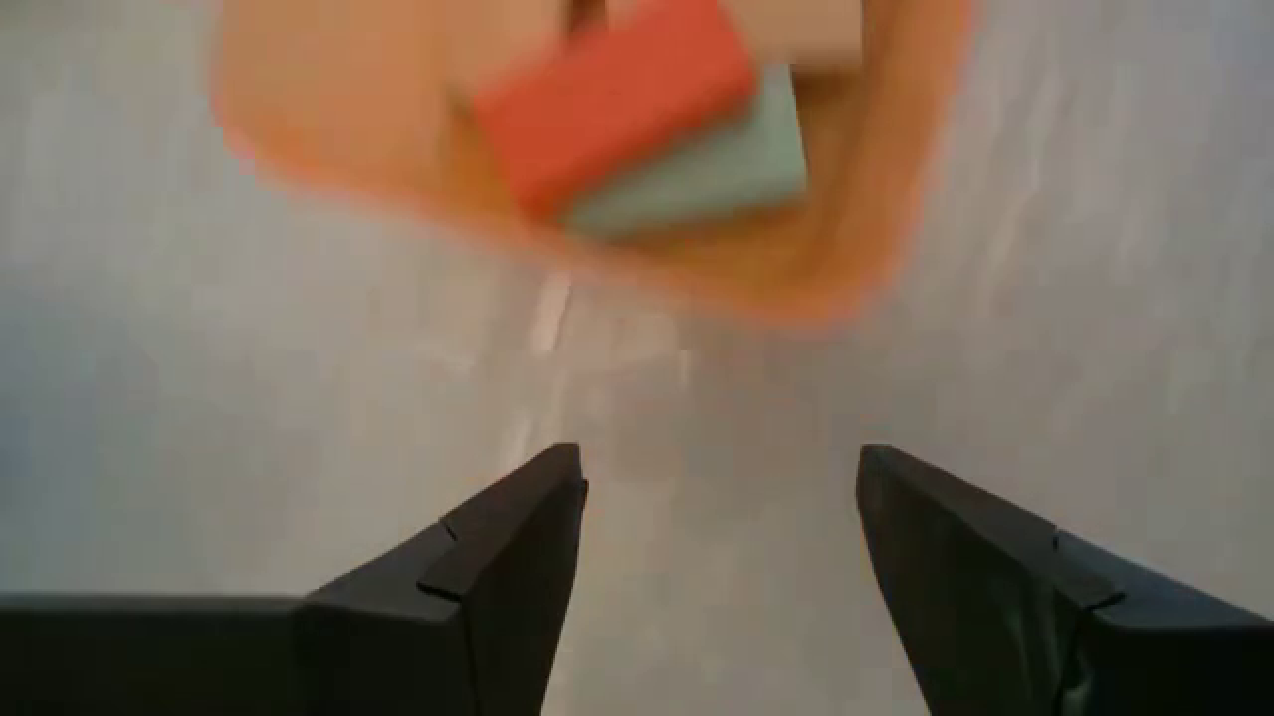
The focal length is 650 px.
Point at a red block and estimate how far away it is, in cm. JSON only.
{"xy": [657, 72], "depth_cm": 13.7}
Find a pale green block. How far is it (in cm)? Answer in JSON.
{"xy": [731, 172], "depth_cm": 14.8}
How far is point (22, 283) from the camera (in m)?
0.198
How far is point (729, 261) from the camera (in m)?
0.168
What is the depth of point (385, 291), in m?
0.184
